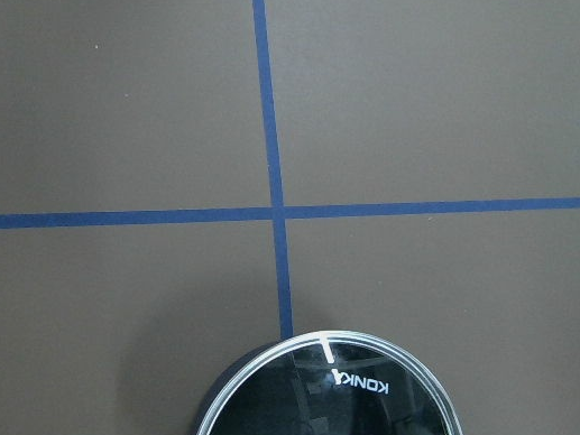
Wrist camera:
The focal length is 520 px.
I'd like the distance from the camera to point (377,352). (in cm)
33.3 centimeters
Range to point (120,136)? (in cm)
39.8 centimeters
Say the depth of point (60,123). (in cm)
38.9 centimeters
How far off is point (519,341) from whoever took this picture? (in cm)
44.5 centimeters
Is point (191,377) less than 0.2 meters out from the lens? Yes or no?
No
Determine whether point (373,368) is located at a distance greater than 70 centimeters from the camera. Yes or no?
No
